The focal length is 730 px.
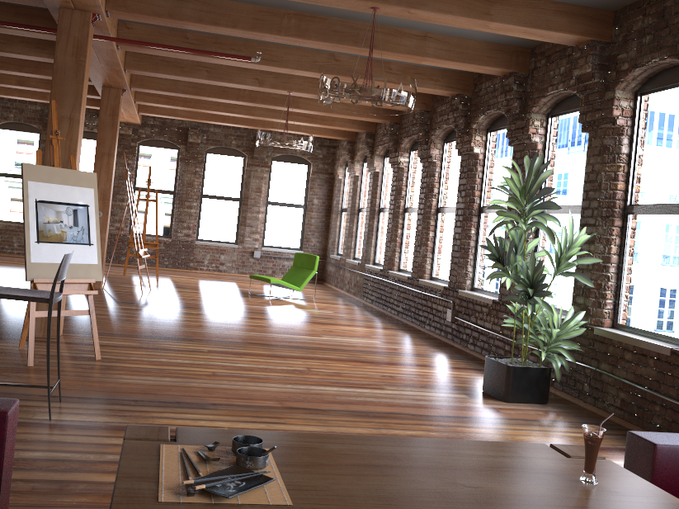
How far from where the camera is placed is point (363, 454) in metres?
2.49

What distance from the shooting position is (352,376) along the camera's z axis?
21.5 ft

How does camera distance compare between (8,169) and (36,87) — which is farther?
(8,169)

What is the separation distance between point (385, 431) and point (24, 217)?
3.25 m

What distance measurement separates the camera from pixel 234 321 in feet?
30.1

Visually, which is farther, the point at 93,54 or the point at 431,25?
the point at 93,54

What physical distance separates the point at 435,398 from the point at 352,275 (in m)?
8.27

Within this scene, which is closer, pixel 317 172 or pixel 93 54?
pixel 93 54

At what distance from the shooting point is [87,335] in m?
7.14

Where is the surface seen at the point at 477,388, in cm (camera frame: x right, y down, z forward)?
(122, 119, 660)

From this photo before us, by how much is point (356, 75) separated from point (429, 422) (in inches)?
103

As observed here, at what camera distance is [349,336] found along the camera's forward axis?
897 centimetres

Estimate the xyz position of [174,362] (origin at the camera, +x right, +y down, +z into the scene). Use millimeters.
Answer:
(-1426, 932, 6313)

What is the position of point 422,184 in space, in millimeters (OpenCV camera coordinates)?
(1214, -1036, 10789)

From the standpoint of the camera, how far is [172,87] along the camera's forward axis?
36.5 ft

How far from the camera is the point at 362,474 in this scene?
7.51ft

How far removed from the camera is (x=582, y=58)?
6.38 metres

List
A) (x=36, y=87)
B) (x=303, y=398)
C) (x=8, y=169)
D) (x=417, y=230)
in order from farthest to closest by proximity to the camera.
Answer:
(x=8, y=169) > (x=36, y=87) > (x=417, y=230) > (x=303, y=398)

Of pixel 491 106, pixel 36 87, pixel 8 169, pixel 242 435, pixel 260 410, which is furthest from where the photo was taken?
pixel 8 169

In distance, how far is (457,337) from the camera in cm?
907

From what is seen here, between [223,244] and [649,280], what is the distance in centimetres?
1151

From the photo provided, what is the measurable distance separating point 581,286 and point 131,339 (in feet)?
14.0

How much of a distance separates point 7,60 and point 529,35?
7.88 meters
